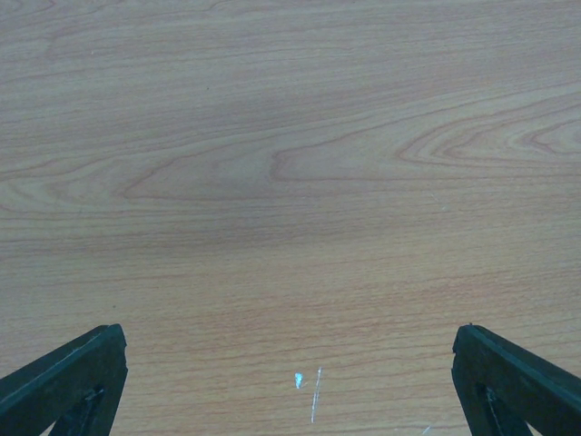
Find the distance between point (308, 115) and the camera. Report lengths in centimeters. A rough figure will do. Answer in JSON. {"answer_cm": 27}
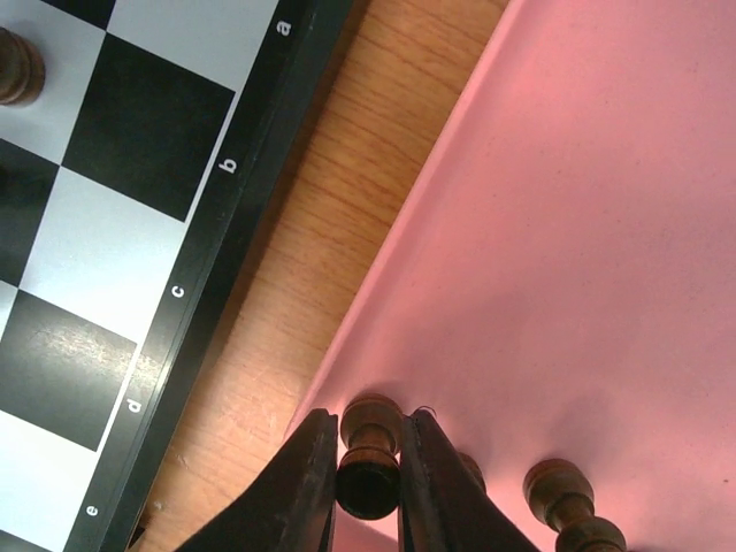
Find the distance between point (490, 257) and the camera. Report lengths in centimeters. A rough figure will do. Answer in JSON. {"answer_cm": 12}
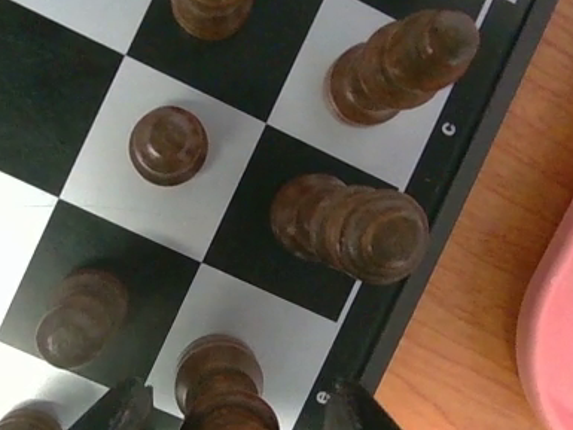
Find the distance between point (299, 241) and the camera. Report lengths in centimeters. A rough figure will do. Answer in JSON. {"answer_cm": 11}
